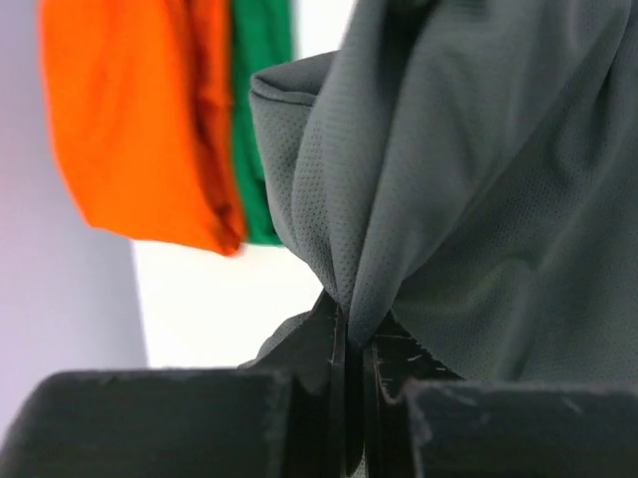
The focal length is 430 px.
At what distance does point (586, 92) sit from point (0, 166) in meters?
0.500

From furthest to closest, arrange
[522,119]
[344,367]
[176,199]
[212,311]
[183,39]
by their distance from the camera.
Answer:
[212,311], [176,199], [183,39], [522,119], [344,367]

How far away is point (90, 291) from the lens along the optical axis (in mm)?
501

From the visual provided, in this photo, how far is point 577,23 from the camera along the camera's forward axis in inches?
4.79

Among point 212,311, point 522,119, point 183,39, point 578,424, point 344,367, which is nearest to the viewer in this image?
point 578,424

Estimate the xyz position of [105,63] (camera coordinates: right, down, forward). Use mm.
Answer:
(-147, -121, 307)

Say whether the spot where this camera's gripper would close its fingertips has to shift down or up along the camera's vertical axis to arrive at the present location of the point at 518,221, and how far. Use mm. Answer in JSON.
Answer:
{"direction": "up", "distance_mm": 26}

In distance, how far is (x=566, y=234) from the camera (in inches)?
5.72

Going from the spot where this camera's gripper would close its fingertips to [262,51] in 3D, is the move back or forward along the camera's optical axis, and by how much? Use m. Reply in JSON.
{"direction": "forward", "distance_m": 0.100}

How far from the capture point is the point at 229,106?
9.97 inches

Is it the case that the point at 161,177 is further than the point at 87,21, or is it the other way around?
the point at 87,21

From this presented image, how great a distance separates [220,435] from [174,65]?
0.787 ft

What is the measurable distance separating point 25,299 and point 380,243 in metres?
0.485

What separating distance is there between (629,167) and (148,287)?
1.452ft

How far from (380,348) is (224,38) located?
214 millimetres

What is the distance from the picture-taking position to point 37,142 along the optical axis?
0.458 metres

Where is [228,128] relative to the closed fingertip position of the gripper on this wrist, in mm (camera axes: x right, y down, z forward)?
(-65, -84, 110)

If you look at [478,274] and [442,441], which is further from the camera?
[478,274]

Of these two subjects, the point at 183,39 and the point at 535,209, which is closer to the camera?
the point at 535,209

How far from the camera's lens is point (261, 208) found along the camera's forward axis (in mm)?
271

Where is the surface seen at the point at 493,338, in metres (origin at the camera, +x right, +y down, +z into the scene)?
(0.064, 0.036, 0.153)

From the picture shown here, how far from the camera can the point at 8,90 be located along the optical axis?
0.439 meters

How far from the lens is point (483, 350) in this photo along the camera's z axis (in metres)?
0.153

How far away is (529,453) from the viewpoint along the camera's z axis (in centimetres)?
2.9

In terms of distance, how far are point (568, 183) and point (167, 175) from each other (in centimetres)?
21.7

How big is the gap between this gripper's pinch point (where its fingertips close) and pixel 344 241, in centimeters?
5.4

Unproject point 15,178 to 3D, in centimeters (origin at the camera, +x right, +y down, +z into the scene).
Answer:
(-29.9, -6.0, 44.8)
